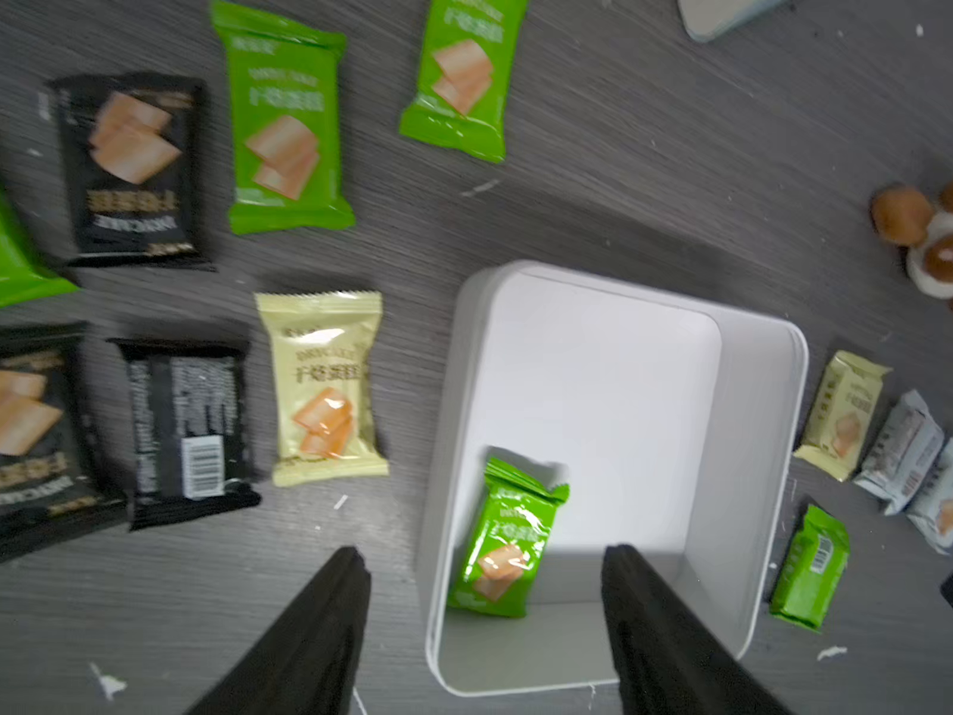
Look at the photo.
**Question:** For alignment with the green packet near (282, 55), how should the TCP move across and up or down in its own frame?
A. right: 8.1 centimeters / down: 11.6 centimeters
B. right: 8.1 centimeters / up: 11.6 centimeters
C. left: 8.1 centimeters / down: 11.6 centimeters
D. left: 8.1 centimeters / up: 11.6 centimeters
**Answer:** D.

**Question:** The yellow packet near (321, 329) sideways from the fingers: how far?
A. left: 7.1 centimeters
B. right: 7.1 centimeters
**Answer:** A.

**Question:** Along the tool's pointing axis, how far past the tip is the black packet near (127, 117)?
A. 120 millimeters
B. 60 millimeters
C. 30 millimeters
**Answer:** A.

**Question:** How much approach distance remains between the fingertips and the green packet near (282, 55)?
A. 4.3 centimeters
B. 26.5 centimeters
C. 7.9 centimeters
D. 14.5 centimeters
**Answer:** D.

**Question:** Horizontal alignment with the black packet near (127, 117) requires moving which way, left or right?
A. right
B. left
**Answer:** B.

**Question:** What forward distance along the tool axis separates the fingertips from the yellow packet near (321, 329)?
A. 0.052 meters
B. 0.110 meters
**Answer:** B.

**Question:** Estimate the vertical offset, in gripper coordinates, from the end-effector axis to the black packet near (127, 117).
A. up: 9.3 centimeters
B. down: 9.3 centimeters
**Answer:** A.

